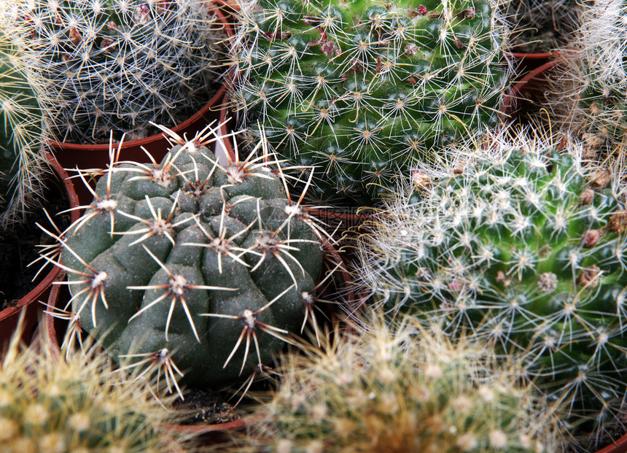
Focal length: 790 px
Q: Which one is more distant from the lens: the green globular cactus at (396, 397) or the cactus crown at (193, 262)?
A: the cactus crown
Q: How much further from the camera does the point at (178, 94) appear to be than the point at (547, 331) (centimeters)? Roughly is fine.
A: 7 cm
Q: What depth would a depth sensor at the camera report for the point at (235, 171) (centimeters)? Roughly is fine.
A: 16 cm
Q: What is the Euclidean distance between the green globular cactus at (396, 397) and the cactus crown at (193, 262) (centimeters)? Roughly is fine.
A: 5 cm
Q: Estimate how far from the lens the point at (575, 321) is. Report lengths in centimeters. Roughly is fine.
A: 14 cm
